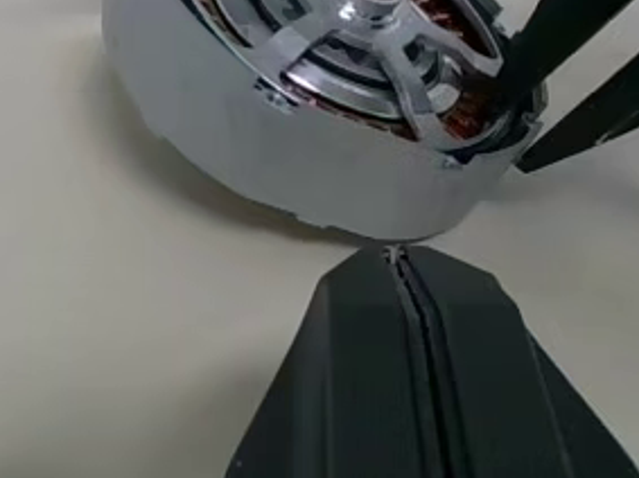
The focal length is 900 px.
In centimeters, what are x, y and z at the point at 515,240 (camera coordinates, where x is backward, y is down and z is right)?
(-18.5, 0.0, 4.1)

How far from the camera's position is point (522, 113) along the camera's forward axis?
18.3 cm

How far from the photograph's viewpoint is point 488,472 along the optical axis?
6.1 centimetres

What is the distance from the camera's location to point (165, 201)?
0.178m

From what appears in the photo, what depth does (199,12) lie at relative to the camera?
0.509ft

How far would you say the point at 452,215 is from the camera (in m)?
0.179

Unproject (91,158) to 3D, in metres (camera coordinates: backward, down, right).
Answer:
(-0.185, -0.017, -0.048)

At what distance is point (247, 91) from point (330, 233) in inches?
1.44

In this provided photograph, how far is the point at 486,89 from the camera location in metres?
0.182

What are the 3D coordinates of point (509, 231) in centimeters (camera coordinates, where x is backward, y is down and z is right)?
(-18.7, -0.2, 4.0)

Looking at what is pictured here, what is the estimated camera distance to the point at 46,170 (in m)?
0.179

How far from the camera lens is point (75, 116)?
0.196 meters

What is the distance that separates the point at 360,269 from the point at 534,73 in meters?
0.106

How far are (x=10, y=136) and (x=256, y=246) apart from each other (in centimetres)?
6.0

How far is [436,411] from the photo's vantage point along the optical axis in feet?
0.216
